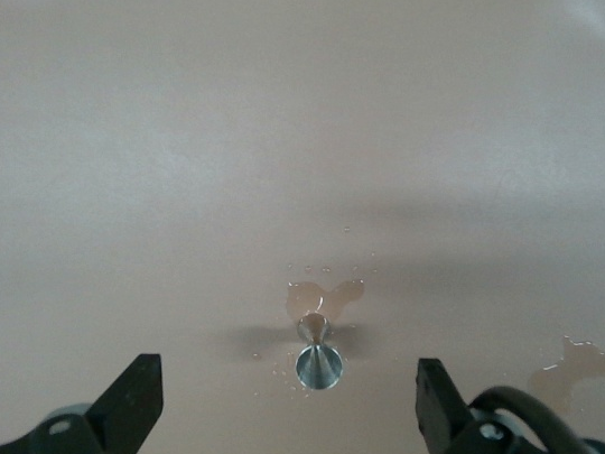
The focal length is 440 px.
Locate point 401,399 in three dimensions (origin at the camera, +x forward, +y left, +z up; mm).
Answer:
(567, -130, -225)

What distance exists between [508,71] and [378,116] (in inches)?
6.79

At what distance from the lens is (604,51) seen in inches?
20.57

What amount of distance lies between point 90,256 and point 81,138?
143mm

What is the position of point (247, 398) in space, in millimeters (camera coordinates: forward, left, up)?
(564, 71, -220)

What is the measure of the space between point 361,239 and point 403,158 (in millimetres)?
113

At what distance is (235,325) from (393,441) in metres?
0.259

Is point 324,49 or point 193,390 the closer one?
point 324,49

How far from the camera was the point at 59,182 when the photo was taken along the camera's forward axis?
52.8cm

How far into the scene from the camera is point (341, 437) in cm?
57.1

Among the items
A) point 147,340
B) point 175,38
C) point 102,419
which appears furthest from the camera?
point 147,340

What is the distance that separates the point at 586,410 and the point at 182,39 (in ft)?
2.323

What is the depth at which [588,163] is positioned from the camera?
53.9 centimetres

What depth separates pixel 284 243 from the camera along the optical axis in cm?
54.1

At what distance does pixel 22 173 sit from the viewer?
1.726 ft

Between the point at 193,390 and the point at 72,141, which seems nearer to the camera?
the point at 72,141

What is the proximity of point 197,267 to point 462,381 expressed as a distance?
1.223ft

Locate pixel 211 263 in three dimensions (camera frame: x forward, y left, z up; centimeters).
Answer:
(54.3, 11.3, -4.5)

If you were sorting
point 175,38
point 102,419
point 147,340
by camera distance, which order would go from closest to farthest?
1. point 102,419
2. point 175,38
3. point 147,340

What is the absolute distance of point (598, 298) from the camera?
21.98 inches

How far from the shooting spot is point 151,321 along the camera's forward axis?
1.806ft

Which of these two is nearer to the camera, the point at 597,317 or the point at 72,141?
the point at 72,141

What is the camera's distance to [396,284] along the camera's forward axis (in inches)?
21.67
